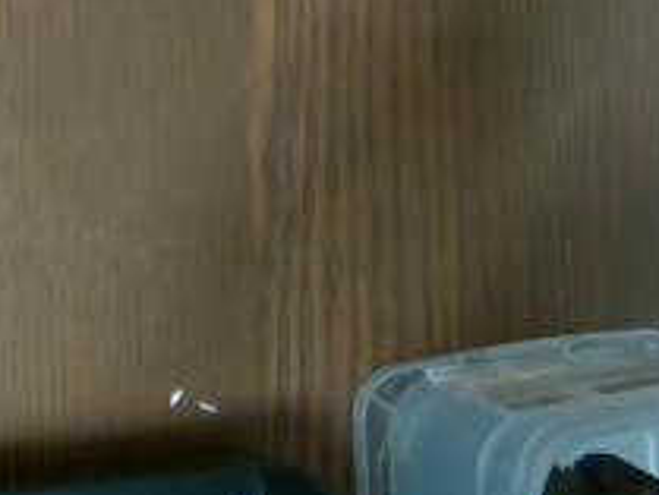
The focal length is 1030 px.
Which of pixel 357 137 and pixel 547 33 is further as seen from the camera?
pixel 547 33

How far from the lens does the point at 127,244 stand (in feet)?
1.17

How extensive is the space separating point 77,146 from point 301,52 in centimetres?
9.1

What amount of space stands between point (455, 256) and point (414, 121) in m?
0.05

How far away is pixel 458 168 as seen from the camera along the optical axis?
411 mm

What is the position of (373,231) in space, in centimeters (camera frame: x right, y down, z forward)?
(1.4, -0.7, 39.8)

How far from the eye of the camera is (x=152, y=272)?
0.36m

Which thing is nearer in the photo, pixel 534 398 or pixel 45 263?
pixel 45 263

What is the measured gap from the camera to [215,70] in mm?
366

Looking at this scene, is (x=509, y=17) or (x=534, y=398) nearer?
(x=534, y=398)

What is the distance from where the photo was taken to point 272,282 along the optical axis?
38.2 cm

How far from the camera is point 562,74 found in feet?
1.40

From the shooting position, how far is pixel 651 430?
1.092 ft

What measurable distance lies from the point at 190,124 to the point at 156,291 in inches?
2.39

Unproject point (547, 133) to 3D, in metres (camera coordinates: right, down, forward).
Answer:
(0.081, -0.045, 0.426)

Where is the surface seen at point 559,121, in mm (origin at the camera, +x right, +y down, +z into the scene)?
(86, -50, 428)

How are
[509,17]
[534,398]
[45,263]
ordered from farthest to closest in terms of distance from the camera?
[509,17]
[534,398]
[45,263]

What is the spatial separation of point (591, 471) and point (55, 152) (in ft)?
0.90

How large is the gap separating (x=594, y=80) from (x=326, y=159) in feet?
0.39

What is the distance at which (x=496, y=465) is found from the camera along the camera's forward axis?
351mm

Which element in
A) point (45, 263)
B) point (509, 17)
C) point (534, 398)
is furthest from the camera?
point (509, 17)

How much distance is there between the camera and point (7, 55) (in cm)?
33.2

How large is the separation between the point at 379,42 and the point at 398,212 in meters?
0.06
